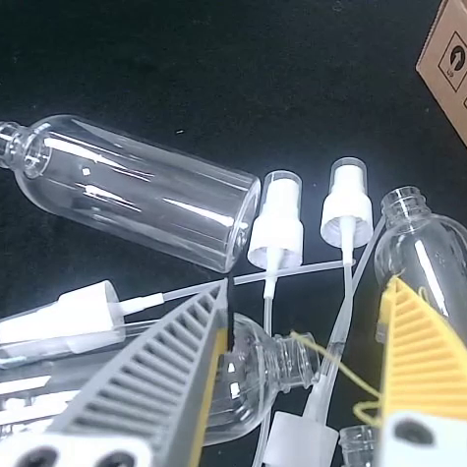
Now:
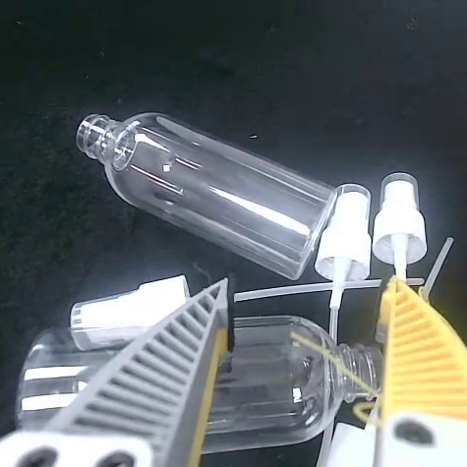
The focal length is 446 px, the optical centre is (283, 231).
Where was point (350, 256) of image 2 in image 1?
[281, 244]
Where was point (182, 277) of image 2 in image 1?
[105, 282]
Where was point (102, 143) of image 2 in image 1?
[11, 150]
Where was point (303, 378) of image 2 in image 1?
[240, 372]
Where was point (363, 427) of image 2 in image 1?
[301, 414]
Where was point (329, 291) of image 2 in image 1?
[263, 281]
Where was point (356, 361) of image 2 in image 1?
[289, 350]
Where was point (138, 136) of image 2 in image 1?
[49, 140]
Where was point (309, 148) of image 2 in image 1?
[239, 139]
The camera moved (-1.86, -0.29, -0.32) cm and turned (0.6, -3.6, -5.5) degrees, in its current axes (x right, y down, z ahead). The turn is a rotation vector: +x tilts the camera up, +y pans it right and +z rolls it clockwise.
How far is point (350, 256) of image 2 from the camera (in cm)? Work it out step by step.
Match in image 1: (281, 244)
Lens distortion: small
With the camera's turn undone = (281, 244) rotated by (-0.6, 3.6, 5.5) degrees = (308, 250)
Parallax in x = 308 - 350 = -42 px
Pixels from centre = 308 - 283 = 25 px
Depth = (focal length * move right - pixels from centre * move ahead) / parallax = (446 * (-1.86) - 25 * (-0.32)) / (-42) = (-829.56 - (-8)) / (-42) = -821.56 / (-42) = 19.6 cm
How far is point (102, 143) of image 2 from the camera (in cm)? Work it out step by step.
Match in image 1: (11, 150)
Lens distortion: small
With the camera's turn undone = (11, 150) rotated by (-0.6, 3.6, 5.5) degrees = (57, 134)
Parallax in x = 57 - 102 = -45 px
Pixels from centre = 57 - 283 = -226 px
Depth = (focal length * move right - pixels from centre * move ahead) / parallax = (446 * (-1.86) - (-226) * (-0.32)) / (-45) = (-829.56 - 72.32) / (-45) = -901.88 / (-45) = 20.0 cm
